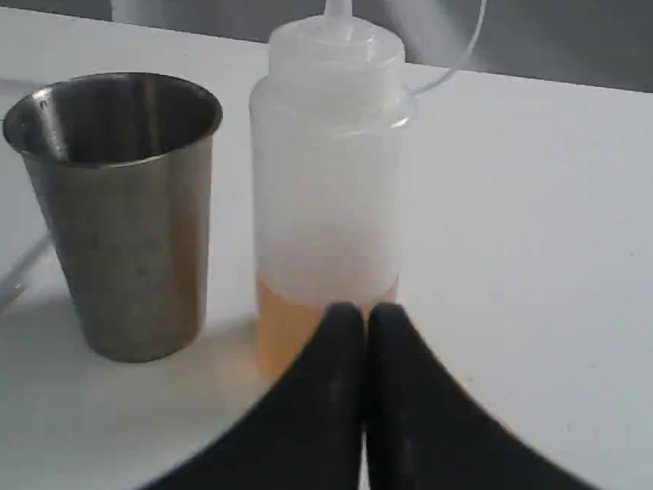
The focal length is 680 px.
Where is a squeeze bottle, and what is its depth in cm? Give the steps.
Location: (329, 180)
Edge pixels: (252, 167), (398, 163)
Size in the image = sqrt((398 - 252)**2 + (167 - 163)**2) = 146 px
Physical size ~ 5.9 cm
Depth = focal length * physical size / size in the image = 680 * 5.9 / 146 = 27.5 cm
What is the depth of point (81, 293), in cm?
31.3
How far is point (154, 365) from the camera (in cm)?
33.8
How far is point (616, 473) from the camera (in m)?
0.308
